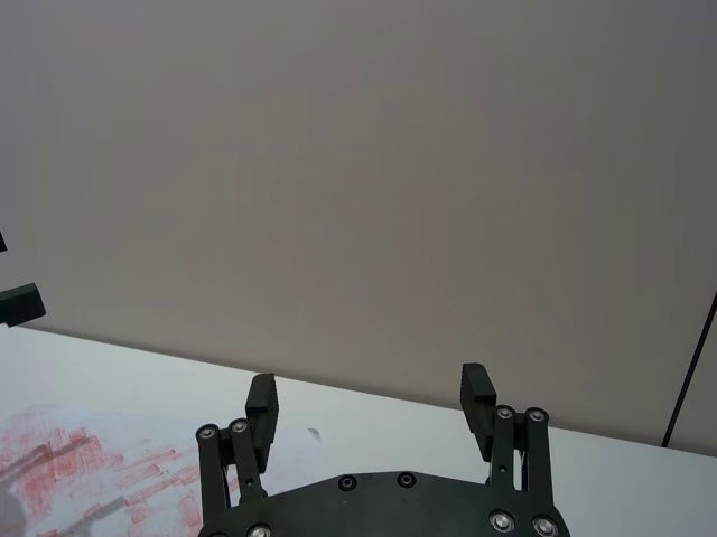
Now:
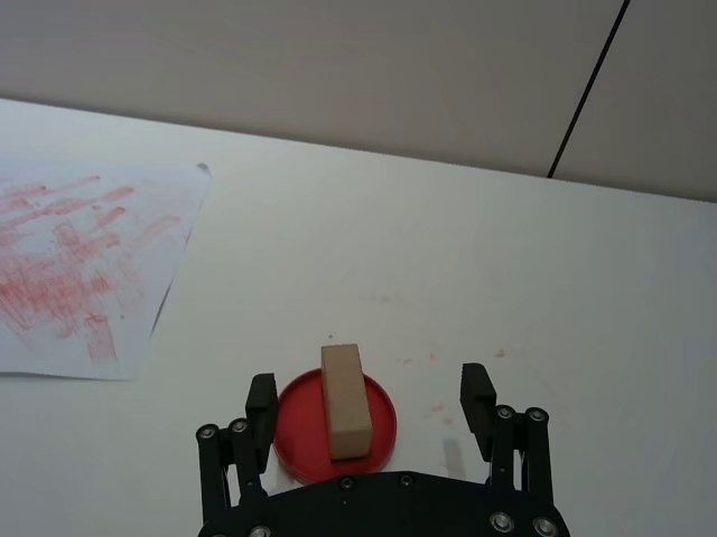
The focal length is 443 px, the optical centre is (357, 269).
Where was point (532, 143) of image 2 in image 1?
[640, 413]
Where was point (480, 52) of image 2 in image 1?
[576, 334]
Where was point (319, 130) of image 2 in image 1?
[420, 390]
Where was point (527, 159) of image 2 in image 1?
[636, 427]
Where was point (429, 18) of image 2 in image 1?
[526, 307]
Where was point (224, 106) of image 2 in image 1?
[333, 366]
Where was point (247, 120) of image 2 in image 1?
[352, 377]
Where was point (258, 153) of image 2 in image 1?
[362, 413]
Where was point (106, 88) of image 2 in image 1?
[233, 346]
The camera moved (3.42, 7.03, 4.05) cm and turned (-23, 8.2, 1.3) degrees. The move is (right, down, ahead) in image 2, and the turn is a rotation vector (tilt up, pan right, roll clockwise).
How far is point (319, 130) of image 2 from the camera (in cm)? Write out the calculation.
Same point in image 1: (420, 390)
Lens distortion: small
Corrected for the turn = (420, 390) rotated by (23, -8.2, -1.3) degrees = (355, 208)
Disparity in y = 208 - 130 = 78 px
Pixels from centre = 208 - 269 = -61 px
Depth = (focal length * move down - pixels from centre * move ahead) / disparity = (443 * 7.03 - (-61) * 4.05) / 78 = (3114.29 - (-247.05)) / 78 = 3361.34 / 78 = 43.1 cm
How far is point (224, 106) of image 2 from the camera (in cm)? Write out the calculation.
Same point in image 1: (333, 366)
Lens distortion: small
Corrected for the turn = (333, 366) rotated by (23, -8.2, -1.3) degrees = (268, 187)
Disparity in y = 187 - 106 = 81 px
Pixels from centre = 187 - 269 = -82 px
Depth = (focal length * move down - pixels from centre * move ahead) / disparity = (443 * 7.03 - (-82) * 4.05) / 81 = (3114.29 - (-332.1)) / 81 = 3446.39 / 81 = 42.5 cm
